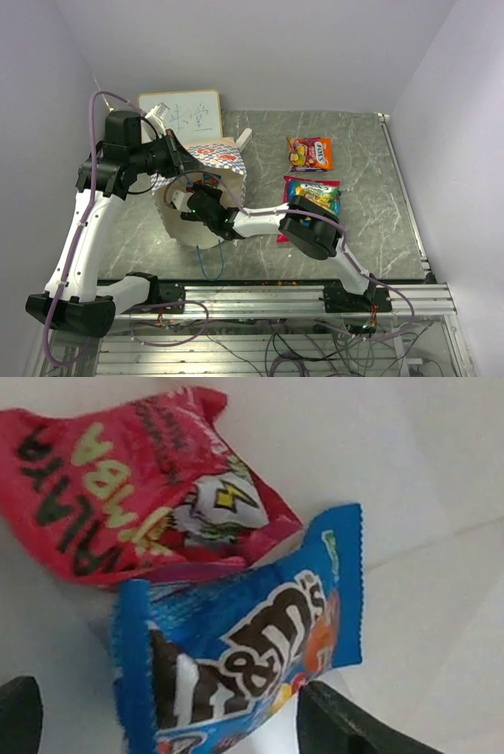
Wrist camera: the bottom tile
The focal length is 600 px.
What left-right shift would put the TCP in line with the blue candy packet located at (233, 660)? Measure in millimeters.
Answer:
Approximately 14 millimeters right.
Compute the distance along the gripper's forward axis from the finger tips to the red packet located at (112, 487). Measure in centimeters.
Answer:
4.4 centimeters from the fingertips.
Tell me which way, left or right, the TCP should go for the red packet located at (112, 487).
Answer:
I'm going with left.
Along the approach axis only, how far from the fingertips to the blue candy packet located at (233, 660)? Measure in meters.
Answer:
Approximately 0.009 meters.
